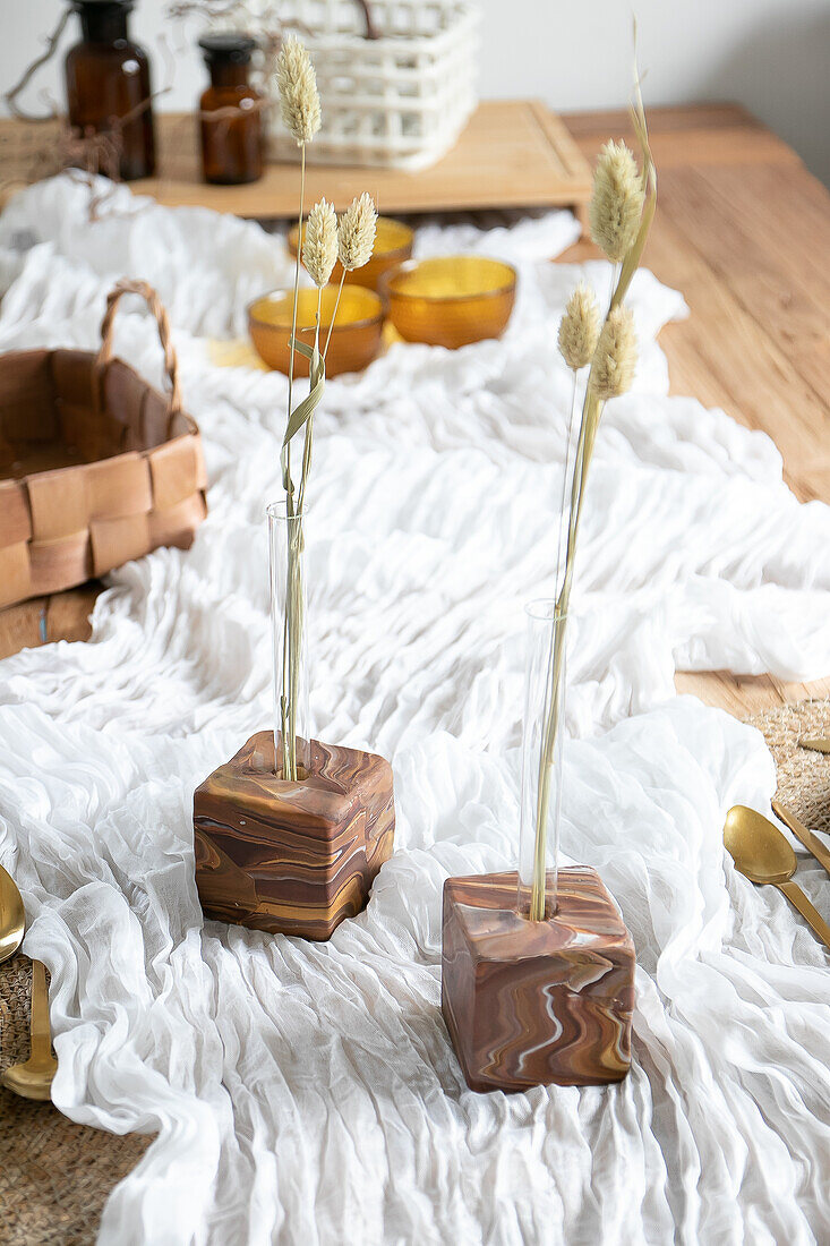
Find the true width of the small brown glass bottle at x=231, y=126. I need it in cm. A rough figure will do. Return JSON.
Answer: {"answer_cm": 5}
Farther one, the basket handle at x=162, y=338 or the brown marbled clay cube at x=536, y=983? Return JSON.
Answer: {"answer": "basket handle"}
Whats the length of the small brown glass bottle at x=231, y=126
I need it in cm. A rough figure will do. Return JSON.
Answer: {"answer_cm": 12}
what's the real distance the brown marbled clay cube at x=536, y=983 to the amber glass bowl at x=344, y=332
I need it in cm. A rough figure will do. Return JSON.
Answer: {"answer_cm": 66}
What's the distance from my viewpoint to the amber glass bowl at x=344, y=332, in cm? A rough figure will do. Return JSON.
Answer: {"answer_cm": 136}
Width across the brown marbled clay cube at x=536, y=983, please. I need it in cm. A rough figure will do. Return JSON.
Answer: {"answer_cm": 8}
